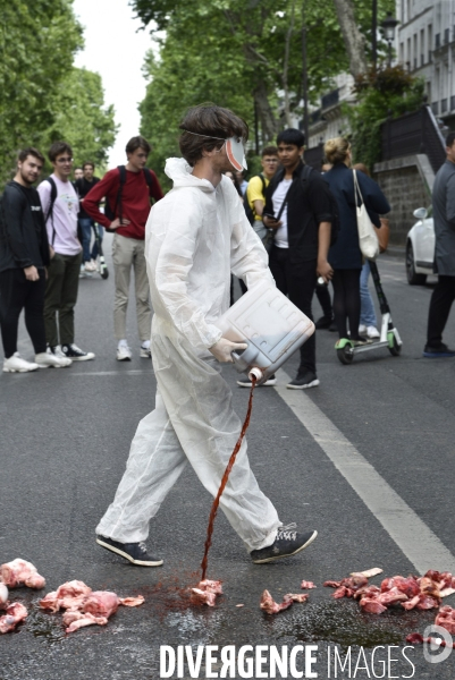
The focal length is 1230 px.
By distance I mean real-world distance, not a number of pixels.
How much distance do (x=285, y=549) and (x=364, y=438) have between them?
271 centimetres

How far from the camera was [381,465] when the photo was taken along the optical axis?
6.70 m

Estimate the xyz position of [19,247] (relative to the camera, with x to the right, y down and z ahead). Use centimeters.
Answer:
(-176, -78, 1042)

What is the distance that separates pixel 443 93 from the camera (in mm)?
68688

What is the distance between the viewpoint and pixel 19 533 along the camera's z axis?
539 centimetres

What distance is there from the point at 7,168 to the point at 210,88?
746 inches

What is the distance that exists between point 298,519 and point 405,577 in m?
1.04

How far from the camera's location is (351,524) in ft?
17.8

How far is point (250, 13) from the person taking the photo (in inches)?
2169

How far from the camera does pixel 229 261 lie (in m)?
4.80

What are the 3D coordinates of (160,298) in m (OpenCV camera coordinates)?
(-0.25, -0.16, 4.61)

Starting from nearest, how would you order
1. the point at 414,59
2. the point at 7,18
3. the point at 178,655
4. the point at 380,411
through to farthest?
the point at 178,655 < the point at 380,411 < the point at 7,18 < the point at 414,59

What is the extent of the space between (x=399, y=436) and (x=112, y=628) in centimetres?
373

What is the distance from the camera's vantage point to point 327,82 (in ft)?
218

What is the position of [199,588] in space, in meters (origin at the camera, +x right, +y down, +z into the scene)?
(-0.10, 0.89, 4.40)

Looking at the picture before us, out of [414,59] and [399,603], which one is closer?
[399,603]

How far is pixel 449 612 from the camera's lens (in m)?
4.09

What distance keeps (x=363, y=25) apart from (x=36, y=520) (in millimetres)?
51530

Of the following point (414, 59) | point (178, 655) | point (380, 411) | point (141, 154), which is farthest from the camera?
point (414, 59)

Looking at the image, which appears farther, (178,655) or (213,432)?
(213,432)

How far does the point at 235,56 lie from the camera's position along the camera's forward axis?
5728 centimetres

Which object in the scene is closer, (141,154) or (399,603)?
(399,603)

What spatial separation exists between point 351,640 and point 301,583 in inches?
26.7
